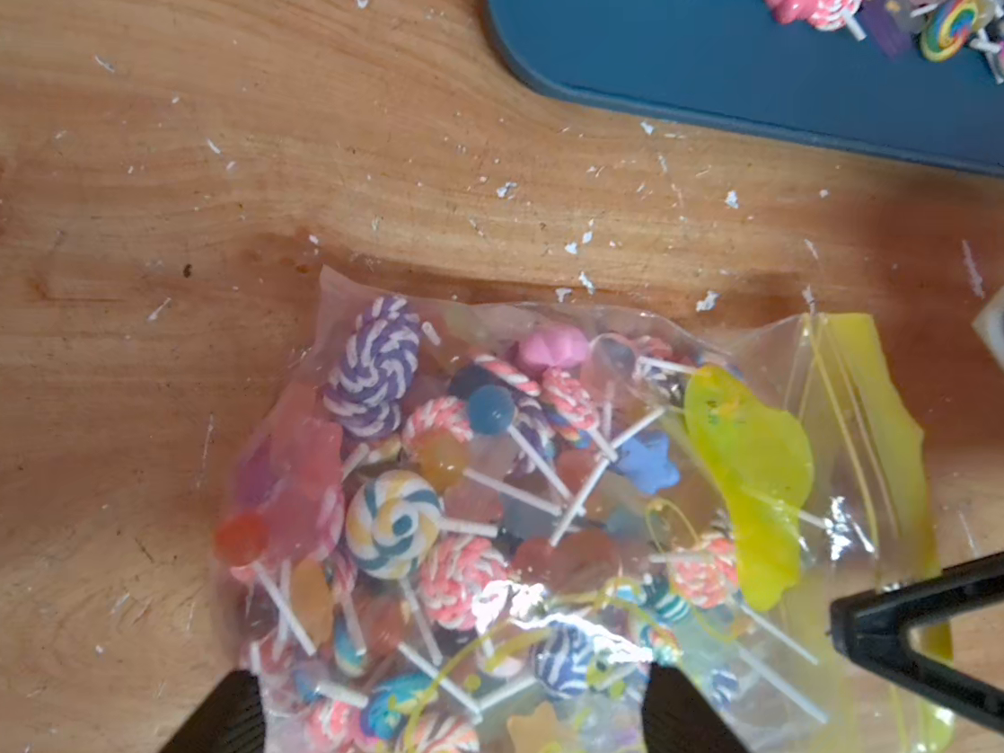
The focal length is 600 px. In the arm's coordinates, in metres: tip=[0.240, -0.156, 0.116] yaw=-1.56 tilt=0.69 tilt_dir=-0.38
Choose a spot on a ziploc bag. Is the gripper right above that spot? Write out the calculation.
Ziploc bag: at (541, 499)
Going straight down, the gripper lands at: (372, 604)
Offset right in the image ≈ 0.048 m
Offset up in the image ≈ 0.023 m
Image right, in the arm's axes = (cos(yaw), sin(yaw)) = (cos(-1.56), sin(-1.56)) = (0.011, -1.000)
Image up, in the arm's axes = (-sin(yaw), cos(yaw)) = (1.000, 0.011)
Move = offset right × image right + offset up × image up = 0.048 × (0.011, -1.000) + 0.023 × (1.000, 0.011) = (0.024, -0.048) m
Target = tip + move = (0.240, -0.156) + (0.024, -0.048) = (0.264, -0.204) m
Distance to move = √(0.024² + (-0.048)²) = 0.054 m
Lined up (within 0.02 m)? 0.054 ≥ 0.02, so no
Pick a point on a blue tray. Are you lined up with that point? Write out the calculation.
Blue tray: at (607, 39)
Going straight down, the gripper lands at: (372, 604)
Offset right in the image ≈ 0.097 m
Offset up in the image ≈ 0.189 m
Image right, in the arm's axes = (cos(yaw), sin(yaw)) = (cos(-1.56), sin(-1.56)) = (0.011, -1.000)
Image up, in the arm's axes = (-sin(yaw), cos(yaw)) = (1.000, 0.011)
Move = offset right × image right + offset up × image up = 0.097 × (0.011, -1.000) + 0.189 × (1.000, 0.011) = (0.190, -0.095) m
Target = tip + move = (0.240, -0.156) + (0.190, -0.095) = (0.430, -0.251) m
Distance to move = √(0.190² + (-0.095)²) = 0.212 m
Lined up (within 0.02 m)? 0.212 ≥ 0.02, so no
